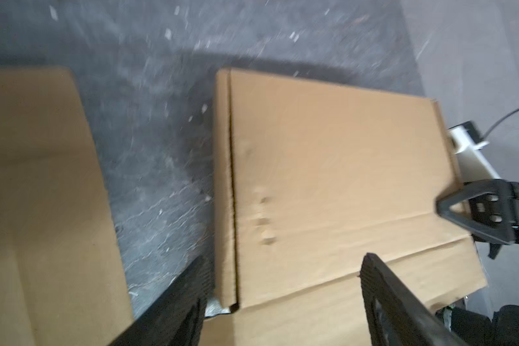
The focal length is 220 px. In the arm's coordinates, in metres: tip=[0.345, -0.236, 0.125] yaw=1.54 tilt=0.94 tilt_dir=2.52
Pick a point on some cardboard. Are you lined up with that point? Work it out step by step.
Cardboard: at (52, 288)
Going straight down, the gripper lands at: (221, 248)
Offset right in the picture ≈ -0.083 m
Offset up in the picture ≈ -0.019 m
Picture right, in the arm's axes = (cos(yaw), sin(yaw)) = (cos(1.54), sin(1.54)) = (0.031, 1.000)
Picture up, in the arm's axes = (-sin(yaw), cos(yaw)) = (-1.000, 0.031)
Move = offset right · picture right + offset up · picture up = -0.083 · (0.031, 1.000) + (-0.019) · (-1.000, 0.031) = (0.016, -0.084) m
New position = tip + move = (0.345, -0.236) + (0.016, -0.084) = (0.361, -0.320) m
Length of the move = √(0.016² + (-0.084)²) = 0.086 m
Lined up (within 0.02 m)? 0.086 ≥ 0.02, so no
